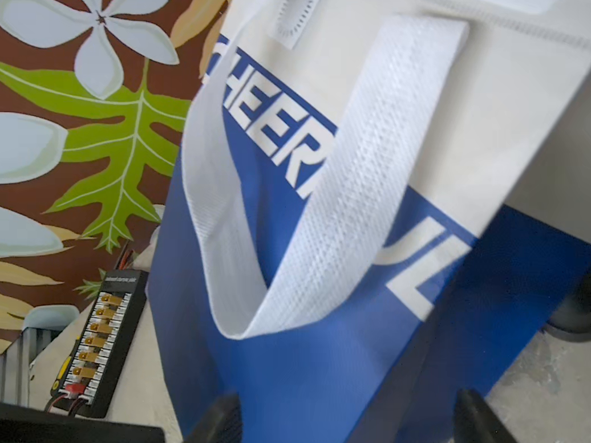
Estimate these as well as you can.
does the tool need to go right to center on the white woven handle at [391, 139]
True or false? true
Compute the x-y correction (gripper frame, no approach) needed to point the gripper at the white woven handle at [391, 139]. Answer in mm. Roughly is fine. 13 millimeters to the right; 52 millimeters up
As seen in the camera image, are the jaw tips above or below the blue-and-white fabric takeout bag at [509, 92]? below
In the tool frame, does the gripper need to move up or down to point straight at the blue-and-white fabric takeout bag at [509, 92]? up
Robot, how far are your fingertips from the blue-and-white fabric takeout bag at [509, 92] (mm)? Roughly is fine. 89 millimeters
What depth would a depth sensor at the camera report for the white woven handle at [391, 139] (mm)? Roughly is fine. 111 millimeters
